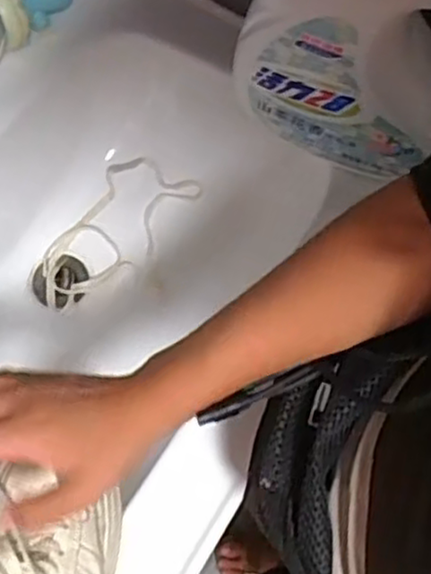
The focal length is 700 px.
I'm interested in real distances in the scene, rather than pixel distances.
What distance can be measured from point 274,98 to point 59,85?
250 millimetres

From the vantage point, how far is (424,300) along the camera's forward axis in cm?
38.2

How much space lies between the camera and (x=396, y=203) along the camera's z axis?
0.38 m

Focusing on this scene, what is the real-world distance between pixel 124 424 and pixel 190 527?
166mm

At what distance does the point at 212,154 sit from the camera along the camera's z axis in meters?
0.73

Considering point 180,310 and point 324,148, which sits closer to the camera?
point 324,148

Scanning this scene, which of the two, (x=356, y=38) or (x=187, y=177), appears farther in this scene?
(x=187, y=177)

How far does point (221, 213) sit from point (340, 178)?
16.2 centimetres

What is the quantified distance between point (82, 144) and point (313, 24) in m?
0.36

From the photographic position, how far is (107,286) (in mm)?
738

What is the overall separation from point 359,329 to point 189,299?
1.223 ft

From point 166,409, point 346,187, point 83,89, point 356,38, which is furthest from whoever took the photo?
point 83,89

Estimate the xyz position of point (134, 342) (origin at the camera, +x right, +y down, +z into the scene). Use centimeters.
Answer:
(-8.3, 5.6, 74.5)

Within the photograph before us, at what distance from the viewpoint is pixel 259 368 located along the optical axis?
0.42 metres

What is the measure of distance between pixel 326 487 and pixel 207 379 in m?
0.09

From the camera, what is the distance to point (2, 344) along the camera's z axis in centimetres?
72.3

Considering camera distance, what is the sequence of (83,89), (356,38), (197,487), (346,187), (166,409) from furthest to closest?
(83,89) > (346,187) > (197,487) > (356,38) > (166,409)

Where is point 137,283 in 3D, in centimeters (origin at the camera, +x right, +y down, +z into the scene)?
(-8.1, -0.5, 74.6)

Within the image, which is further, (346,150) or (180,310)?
(180,310)

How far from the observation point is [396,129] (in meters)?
0.54

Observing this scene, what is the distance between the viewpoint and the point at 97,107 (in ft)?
2.35

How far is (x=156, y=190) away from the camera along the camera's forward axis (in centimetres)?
77.3

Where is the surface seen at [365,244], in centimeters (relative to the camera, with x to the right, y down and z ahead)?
(8.1, -2.4, 37.8)
